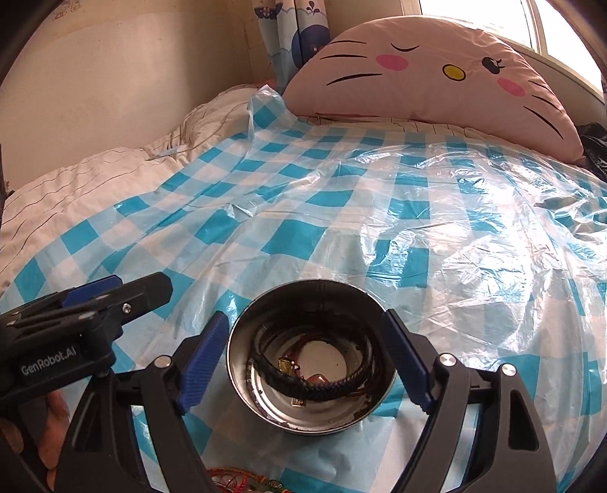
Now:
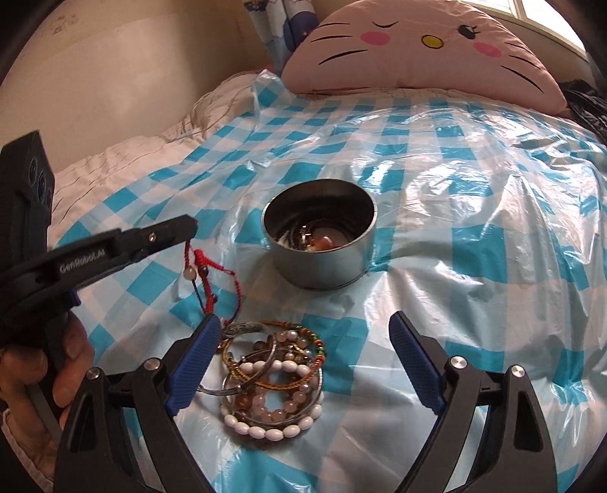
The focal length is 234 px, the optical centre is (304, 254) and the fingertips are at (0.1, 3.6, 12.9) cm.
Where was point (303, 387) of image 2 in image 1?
out of view
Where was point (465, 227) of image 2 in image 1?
[499, 357]
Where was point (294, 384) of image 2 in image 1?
out of view
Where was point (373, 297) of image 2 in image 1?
[374, 456]
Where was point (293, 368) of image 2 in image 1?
out of view
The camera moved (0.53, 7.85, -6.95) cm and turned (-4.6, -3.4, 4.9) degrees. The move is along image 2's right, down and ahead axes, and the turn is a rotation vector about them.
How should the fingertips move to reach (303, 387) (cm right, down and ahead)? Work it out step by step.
Match in image 1: out of view, so can't triangulate
Estimated depth ~ 12.6 cm
Right of the camera ~ -0.1 cm
Down from the camera ~ 8.1 cm
From the fingertips = (right, down, depth) - fingertips = (-0.1, 8.1, 12.6) - (0.1, 3.6, 12.9) = (-0.2, 4.5, -0.3) cm
Is that point where the fingertips would close? no
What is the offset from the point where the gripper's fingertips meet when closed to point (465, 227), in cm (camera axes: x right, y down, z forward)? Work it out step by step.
Match in image 1: (499, 357)
Lens distortion: too large to triangulate
Estimated depth ~ 17.8 cm
Right of the camera ~ 14.8 cm
Down from the camera ~ -2.5 cm
From the fingertips = (right, down, depth) - fingertips = (14.8, -2.5, 17.8) - (0.1, 3.6, 12.9) = (14.7, -6.1, 4.9) cm
Is that point where the fingertips would close? no
